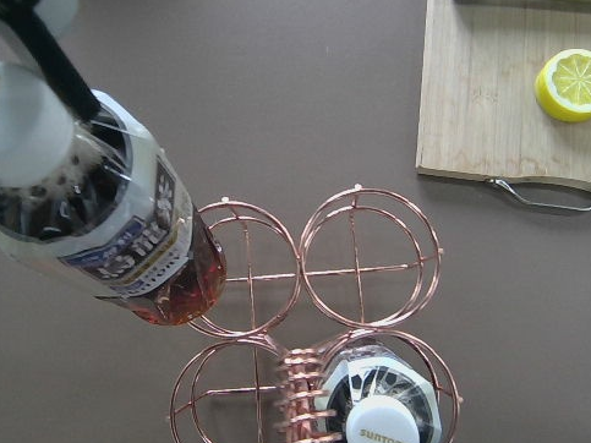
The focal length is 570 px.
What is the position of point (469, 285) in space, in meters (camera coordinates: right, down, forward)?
(0.145, 0.054, 0.482)

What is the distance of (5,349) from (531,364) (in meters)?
0.431

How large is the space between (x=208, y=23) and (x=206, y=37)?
0.047 feet

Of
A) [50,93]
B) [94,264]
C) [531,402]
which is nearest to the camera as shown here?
[50,93]

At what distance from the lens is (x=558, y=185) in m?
0.504

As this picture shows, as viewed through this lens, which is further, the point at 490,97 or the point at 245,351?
the point at 490,97

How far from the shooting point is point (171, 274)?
280 millimetres

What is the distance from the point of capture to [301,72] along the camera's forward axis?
526 millimetres

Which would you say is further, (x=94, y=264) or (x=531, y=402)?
(x=531, y=402)

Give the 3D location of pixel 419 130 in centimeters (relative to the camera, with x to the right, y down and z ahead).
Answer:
(11.0, -8.1, 51.4)

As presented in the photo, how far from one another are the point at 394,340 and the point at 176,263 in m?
0.250

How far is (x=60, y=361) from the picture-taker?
458mm

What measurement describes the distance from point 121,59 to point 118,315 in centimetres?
23.7

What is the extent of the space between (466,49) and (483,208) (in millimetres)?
145

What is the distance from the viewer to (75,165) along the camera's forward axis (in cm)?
20.4

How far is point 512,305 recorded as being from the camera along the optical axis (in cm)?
47.9

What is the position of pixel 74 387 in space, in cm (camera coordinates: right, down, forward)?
(-18.0, 13.5, 45.4)

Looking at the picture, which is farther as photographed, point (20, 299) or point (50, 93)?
point (20, 299)

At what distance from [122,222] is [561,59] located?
421 mm

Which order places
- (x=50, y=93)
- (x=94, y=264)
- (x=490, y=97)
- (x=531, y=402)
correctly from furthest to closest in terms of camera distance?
(x=490, y=97) → (x=531, y=402) → (x=94, y=264) → (x=50, y=93)

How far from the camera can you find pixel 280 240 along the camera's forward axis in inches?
19.19

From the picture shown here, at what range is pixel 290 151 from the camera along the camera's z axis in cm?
50.7

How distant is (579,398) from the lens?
46.3cm
